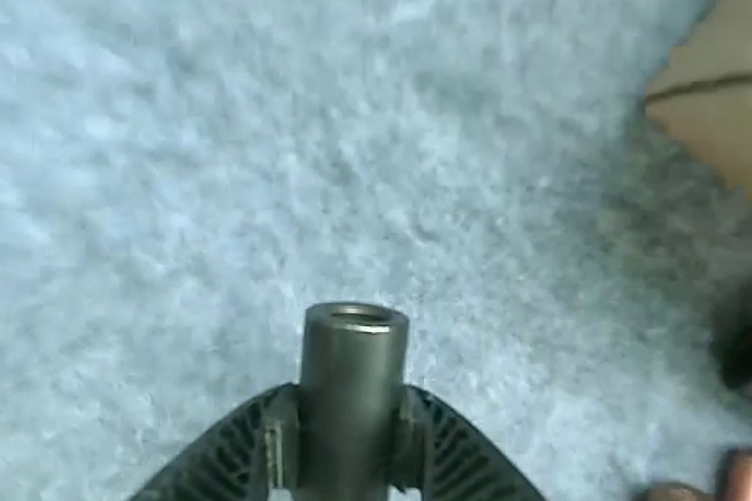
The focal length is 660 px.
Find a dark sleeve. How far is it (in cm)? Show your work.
Position in the image: (353, 396)
Opposite edges: (300, 407), (397, 414)
Size in the image = sqrt((397 - 300)^2 + (414 - 407)^2) = 97 px
Physical size ≈ 1.7 cm
Distance from the camera = focal length * physical size / size in the image = 660 * 1.7 / 97 = 11.6 cm
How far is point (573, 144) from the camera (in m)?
0.139
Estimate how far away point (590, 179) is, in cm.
14.1
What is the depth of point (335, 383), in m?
0.108
